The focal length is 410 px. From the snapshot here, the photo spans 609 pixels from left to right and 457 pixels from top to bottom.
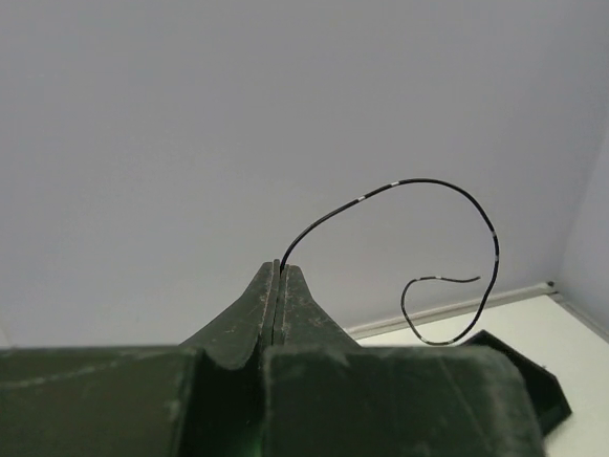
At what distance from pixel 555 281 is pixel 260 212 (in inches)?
30.87

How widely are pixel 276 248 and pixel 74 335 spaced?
40.2 cm

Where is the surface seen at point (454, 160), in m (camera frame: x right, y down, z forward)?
(0.281, -0.127, 0.769)

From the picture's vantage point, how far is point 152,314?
0.764 m

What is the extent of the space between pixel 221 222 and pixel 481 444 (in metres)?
0.694

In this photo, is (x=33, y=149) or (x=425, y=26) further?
(x=425, y=26)

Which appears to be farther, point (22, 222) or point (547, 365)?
point (547, 365)

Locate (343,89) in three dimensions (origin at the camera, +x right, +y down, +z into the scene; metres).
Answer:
(0.061, -0.218, 0.644)

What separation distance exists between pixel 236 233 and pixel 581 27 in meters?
0.690

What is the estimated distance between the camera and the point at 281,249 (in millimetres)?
766

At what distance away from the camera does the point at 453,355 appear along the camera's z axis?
0.112ft

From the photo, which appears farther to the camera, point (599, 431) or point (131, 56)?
point (599, 431)

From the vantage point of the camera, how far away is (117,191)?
62.8 centimetres

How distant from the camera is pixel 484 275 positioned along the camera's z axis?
3.093 ft

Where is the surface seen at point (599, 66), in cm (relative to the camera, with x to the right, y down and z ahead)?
(53.8, -29.6, 74.8)

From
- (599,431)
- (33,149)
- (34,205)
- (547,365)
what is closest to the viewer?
(33,149)

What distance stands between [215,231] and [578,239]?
32.13 inches

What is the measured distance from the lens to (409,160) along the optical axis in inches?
29.25

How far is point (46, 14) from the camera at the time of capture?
0.489 m

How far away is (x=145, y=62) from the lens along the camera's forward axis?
54.7 centimetres

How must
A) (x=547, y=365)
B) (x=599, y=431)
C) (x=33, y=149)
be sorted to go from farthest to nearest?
(x=547, y=365) > (x=599, y=431) > (x=33, y=149)

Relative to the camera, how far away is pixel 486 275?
37.16 inches

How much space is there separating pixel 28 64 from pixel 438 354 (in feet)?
2.087
